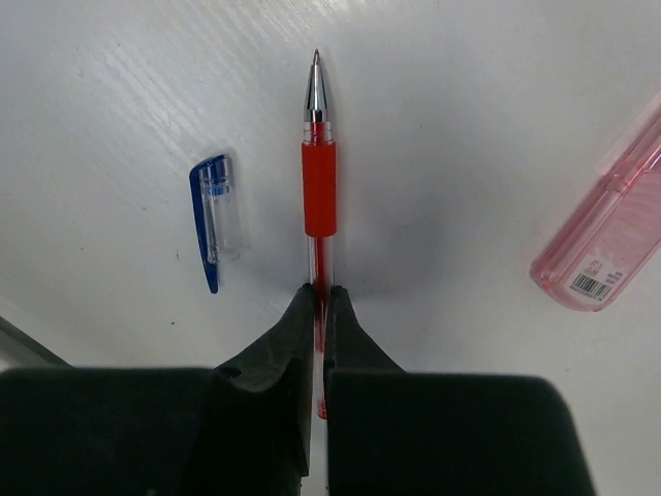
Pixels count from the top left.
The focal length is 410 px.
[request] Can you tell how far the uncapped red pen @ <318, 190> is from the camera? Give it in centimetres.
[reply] 12.3cm
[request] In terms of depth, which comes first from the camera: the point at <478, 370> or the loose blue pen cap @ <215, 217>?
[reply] the loose blue pen cap @ <215, 217>
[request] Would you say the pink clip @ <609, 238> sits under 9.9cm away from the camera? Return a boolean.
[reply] false
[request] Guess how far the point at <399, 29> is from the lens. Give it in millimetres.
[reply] 111mm
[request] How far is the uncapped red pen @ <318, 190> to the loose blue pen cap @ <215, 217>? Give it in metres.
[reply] 0.038m
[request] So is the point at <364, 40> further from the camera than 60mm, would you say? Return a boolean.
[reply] true
